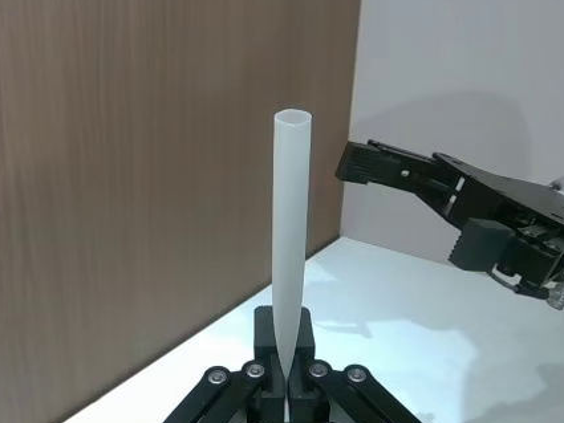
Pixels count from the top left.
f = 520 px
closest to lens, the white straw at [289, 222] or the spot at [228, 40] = The white straw at [289, 222].
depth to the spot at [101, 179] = 16.7 inches.
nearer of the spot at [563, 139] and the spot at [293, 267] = The spot at [293, 267].
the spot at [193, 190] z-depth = 20.9 inches.
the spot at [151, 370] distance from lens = 20.3 inches.
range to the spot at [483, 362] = 22.7 inches.
